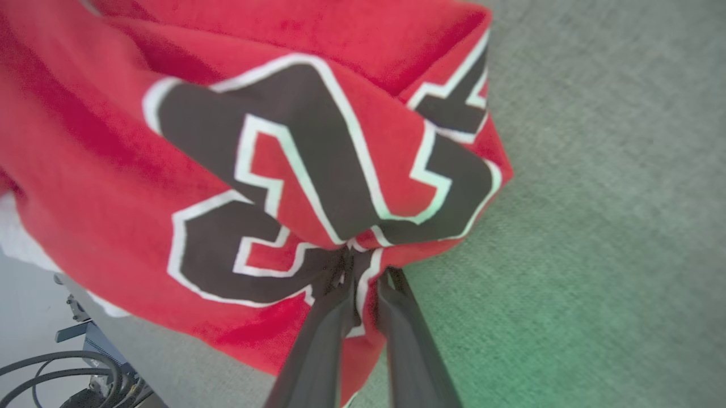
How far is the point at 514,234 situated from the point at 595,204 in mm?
24

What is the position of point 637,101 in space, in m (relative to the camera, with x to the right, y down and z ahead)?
(0.076, -0.029, 0.074)

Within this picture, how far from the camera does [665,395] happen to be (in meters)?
0.08

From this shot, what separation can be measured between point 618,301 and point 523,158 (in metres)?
0.05

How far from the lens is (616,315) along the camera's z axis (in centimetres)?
8.2

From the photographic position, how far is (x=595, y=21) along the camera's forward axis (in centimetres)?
7.3

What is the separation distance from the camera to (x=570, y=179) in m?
0.08

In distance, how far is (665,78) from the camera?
72 mm

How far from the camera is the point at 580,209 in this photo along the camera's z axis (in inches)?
3.15

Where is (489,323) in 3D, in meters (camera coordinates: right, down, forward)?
(0.043, 0.040, 0.093)

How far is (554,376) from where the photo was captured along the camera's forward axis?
0.292 feet

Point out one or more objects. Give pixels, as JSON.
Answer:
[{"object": "black numerals", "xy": [318, 169]}]

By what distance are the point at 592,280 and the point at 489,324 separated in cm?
3.4

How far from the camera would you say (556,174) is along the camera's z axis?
80mm
